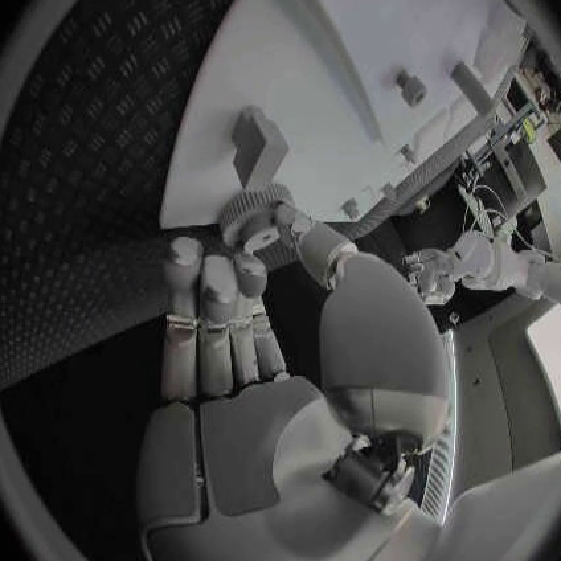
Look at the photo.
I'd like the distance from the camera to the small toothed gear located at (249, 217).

11.5 centimetres

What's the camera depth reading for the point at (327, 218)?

25.1 centimetres

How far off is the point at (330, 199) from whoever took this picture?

19.7 centimetres

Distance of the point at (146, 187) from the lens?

7.1 centimetres

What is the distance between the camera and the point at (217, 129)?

6.6 centimetres

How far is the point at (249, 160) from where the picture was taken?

6.3 centimetres

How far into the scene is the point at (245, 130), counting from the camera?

6.3 centimetres

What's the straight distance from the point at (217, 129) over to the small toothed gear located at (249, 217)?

5.4 centimetres

